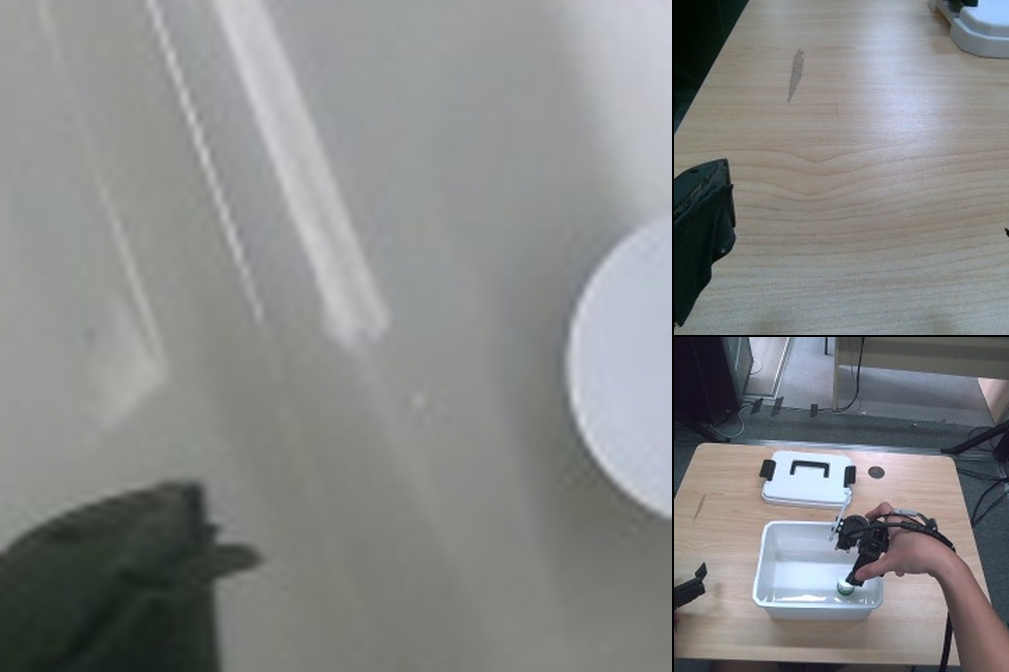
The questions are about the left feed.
- camera depth of the surface at (346, 204): 9.4 inches
- the surface at (366, 360) z-depth: 9.4 inches
- the surface at (131, 30) depth estimate: 9.5 inches
- spatial distance the surface at (124, 111) to the surface at (131, 30): 0.5 inches
- viewer distance to the surface at (265, 144): 9.5 inches
- camera depth of the surface at (124, 111): 9.4 inches
